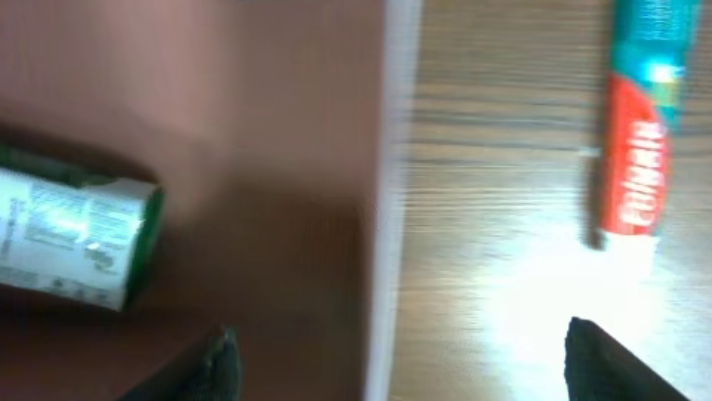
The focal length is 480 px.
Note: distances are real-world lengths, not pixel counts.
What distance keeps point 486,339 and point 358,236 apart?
94 millimetres

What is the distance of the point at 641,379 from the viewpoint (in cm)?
6.8

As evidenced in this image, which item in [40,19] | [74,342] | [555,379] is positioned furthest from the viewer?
[555,379]

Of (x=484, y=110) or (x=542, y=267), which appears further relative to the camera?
(x=542, y=267)

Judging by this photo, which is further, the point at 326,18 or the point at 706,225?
the point at 706,225

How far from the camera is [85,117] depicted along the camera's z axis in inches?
8.18

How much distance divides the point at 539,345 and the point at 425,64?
16.7 cm

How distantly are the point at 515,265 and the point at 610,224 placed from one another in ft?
0.163

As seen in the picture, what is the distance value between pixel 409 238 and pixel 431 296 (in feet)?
0.118

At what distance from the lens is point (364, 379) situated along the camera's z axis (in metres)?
0.267

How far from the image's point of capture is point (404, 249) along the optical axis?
236mm

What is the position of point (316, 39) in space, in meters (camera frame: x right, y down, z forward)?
(-0.016, -0.067, 0.197)

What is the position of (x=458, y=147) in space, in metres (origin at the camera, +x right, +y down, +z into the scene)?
(0.047, -0.025, 0.217)

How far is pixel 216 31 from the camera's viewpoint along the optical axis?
19.5 centimetres

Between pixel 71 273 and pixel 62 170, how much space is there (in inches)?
1.69

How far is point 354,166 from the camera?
21.9cm

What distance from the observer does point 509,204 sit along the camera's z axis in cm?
22.9

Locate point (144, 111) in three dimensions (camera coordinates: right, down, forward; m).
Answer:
(-0.090, -0.038, 0.207)

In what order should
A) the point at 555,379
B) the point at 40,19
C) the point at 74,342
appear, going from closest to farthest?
the point at 40,19, the point at 74,342, the point at 555,379

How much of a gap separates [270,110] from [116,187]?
0.072 meters

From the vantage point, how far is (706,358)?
270 millimetres

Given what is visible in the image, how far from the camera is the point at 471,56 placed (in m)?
0.201

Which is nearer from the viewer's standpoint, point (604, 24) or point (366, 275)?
point (604, 24)
